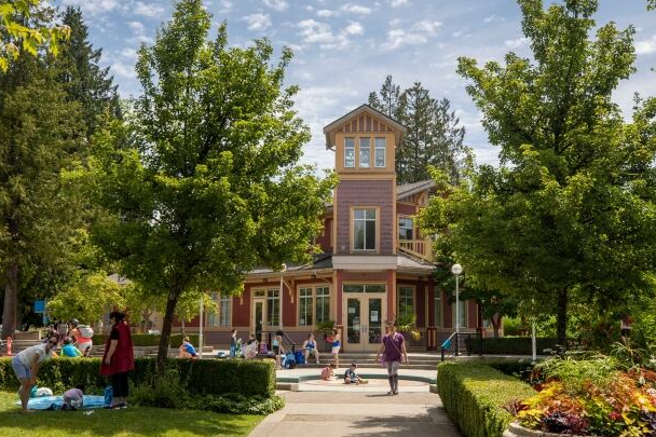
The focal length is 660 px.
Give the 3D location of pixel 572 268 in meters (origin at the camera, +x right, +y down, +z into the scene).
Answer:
(4.51, 0.92, 12.22)

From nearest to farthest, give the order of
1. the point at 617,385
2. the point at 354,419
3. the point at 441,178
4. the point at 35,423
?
the point at 617,385, the point at 35,423, the point at 354,419, the point at 441,178

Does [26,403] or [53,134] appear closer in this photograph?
[26,403]

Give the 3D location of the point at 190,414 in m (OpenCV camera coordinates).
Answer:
(-2.53, 3.61, 12.02)

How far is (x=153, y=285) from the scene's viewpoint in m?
13.8

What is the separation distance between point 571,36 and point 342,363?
17.4 meters

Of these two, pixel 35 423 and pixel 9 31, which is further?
pixel 35 423

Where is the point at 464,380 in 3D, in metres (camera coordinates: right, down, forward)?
(2.22, 2.63, 10.68)

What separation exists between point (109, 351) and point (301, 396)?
624 cm

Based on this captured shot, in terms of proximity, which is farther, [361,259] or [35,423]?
[361,259]

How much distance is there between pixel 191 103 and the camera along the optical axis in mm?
14514

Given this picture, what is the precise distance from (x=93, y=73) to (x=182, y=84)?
43.8 meters

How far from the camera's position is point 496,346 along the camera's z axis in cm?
2915

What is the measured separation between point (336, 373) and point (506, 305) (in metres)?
10.1

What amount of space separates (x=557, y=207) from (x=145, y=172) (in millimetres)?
7915

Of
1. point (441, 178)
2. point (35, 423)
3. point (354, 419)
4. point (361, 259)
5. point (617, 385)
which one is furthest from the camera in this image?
point (361, 259)

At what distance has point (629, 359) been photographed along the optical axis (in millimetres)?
7856

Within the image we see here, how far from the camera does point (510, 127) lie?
14.2 m

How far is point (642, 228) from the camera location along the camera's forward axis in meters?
12.0

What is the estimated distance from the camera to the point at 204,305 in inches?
1276

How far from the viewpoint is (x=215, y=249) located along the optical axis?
1294 cm

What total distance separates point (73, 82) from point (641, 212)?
146 ft

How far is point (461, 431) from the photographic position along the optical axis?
1083 centimetres
